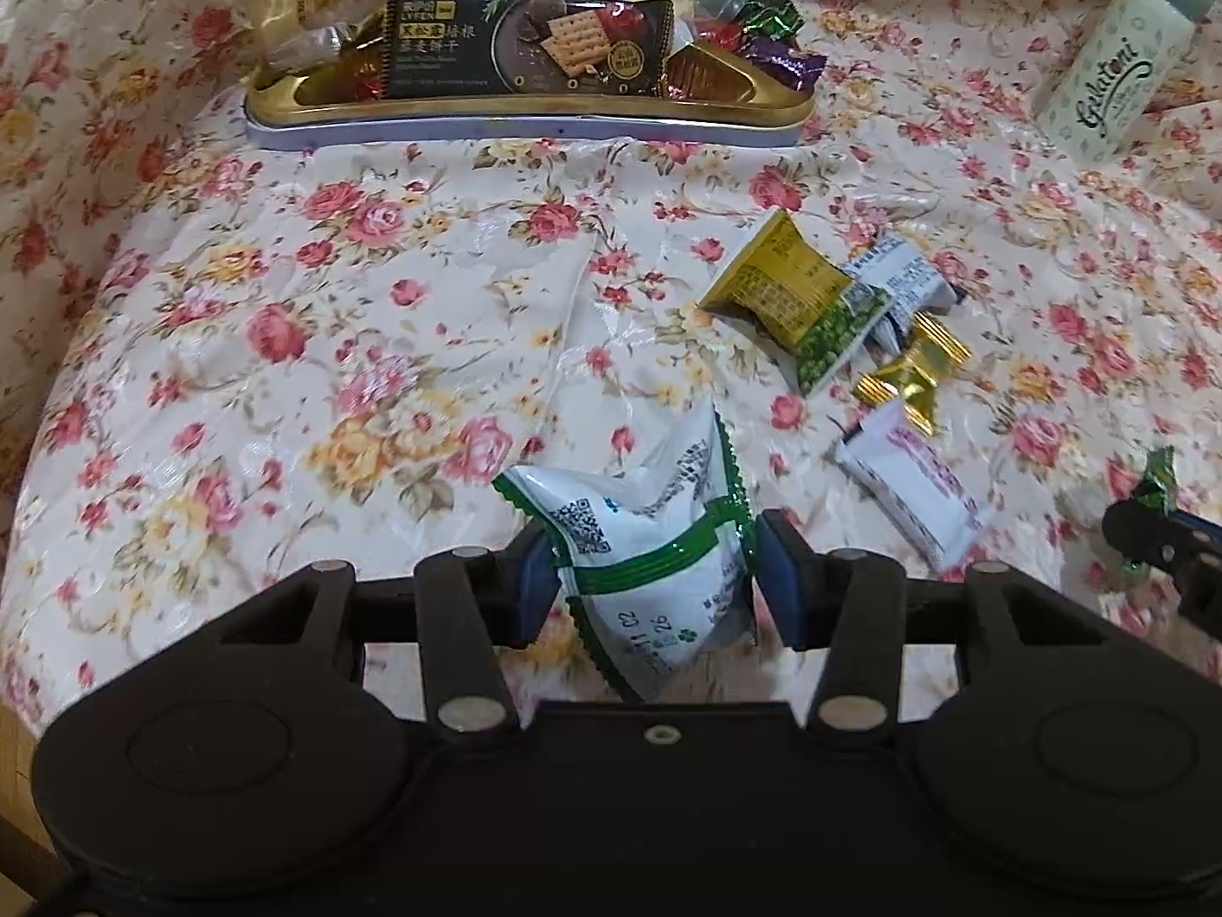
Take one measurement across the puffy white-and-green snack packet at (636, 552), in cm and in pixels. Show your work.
True size ≈ 4.7 cm
Opposite edges: (564, 594), (744, 491)
Size in the image = √((744 − 564)² + (594 − 491)²) = 207 px
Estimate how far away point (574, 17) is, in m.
0.270
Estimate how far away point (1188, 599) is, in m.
0.140
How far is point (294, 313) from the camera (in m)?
0.227
